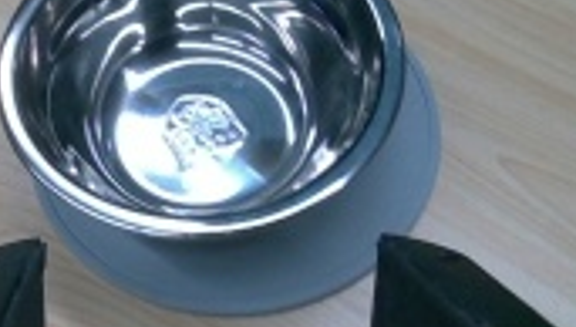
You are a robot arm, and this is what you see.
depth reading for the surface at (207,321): 25.5cm.
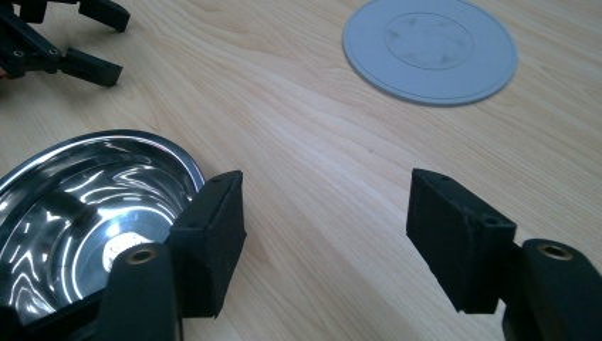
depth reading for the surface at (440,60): 28.1cm.
